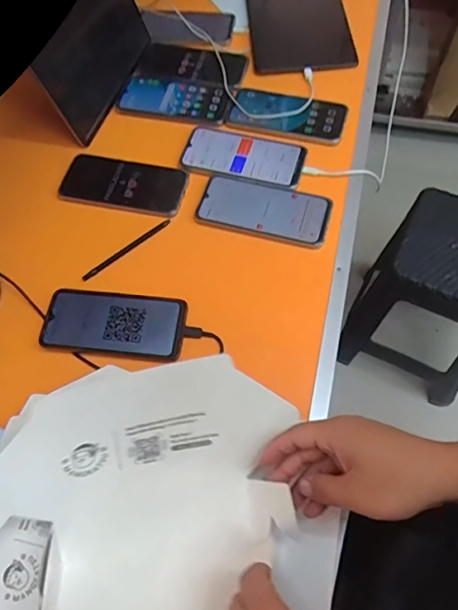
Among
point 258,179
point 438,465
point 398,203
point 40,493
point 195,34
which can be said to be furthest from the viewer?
point 398,203

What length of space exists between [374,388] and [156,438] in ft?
3.37

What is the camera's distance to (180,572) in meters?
0.42

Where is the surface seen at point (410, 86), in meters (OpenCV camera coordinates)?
(0.671, -0.809, 1.752)

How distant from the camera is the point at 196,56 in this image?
2.560 ft

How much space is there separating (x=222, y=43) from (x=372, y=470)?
2.341 ft

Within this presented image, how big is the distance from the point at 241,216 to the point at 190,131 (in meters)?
0.17

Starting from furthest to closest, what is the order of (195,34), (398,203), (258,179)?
1. (398,203)
2. (195,34)
3. (258,179)

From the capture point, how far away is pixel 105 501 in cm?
42.1

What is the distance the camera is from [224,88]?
2.409 feet

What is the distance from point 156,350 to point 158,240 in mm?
156

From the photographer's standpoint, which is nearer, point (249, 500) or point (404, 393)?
point (249, 500)

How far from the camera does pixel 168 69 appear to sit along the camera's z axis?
76.6cm

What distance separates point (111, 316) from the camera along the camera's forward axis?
1.829 ft

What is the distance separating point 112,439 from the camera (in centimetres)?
41.2

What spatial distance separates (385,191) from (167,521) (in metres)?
1.43

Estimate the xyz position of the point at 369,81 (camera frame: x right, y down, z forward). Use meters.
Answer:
(0.215, -0.343, 0.727)

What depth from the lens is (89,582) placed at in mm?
401

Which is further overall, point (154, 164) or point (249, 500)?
point (154, 164)

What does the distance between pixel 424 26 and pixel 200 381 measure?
6.266 feet

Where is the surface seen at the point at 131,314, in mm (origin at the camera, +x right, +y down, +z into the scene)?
(-114, 11, 557)

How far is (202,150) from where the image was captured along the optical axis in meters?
0.68

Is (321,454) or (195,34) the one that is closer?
(321,454)
